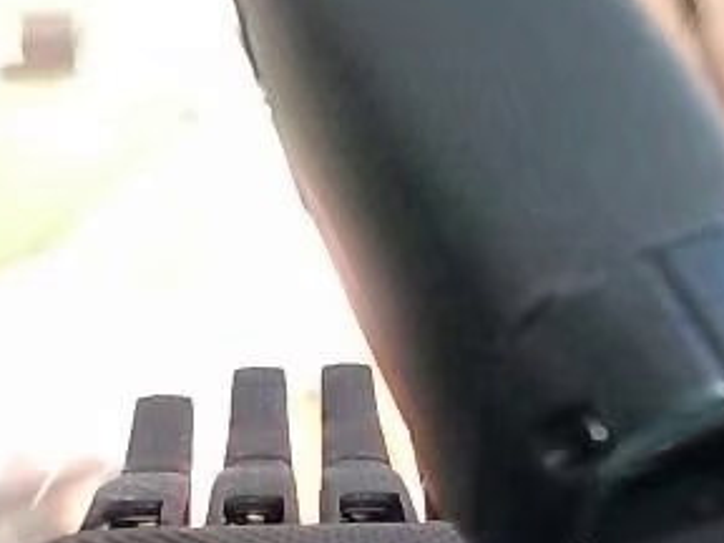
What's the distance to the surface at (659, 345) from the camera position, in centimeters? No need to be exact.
It's about 5 centimeters away.
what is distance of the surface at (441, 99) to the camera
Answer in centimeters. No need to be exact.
Its depth is about 7 centimeters.
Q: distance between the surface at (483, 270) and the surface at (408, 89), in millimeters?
approx 18 millimeters
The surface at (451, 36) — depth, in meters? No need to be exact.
It's 0.07 meters away.
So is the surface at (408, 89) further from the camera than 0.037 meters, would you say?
yep
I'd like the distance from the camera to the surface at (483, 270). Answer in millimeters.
The depth is 59 millimeters.
